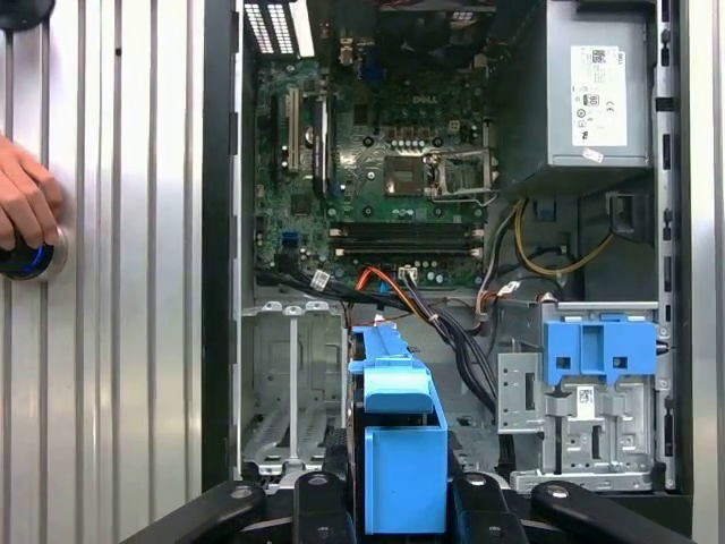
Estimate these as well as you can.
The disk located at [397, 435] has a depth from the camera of 11.4 cm.
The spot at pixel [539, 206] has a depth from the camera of 49.1 cm.
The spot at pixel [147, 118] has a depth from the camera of 49.7 cm.
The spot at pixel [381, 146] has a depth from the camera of 48.1 cm.
